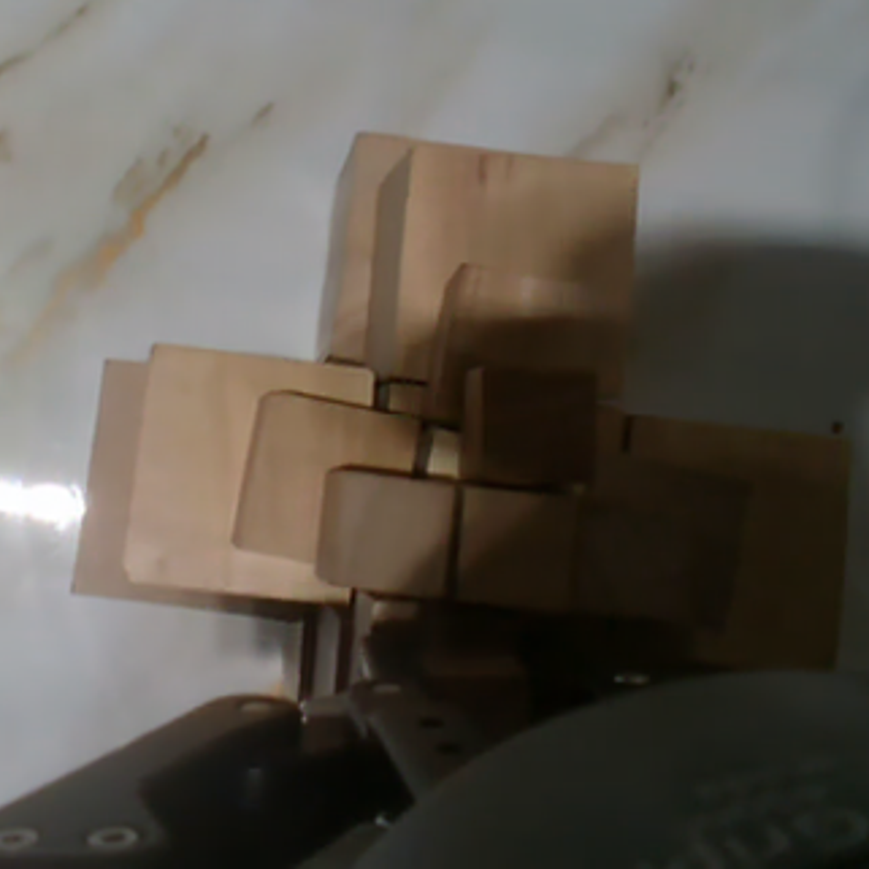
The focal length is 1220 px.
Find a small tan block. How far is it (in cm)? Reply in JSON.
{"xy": [320, 434], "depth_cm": 22.5}
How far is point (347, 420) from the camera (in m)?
0.226
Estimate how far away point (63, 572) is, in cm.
35.8
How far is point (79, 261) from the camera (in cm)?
36.4
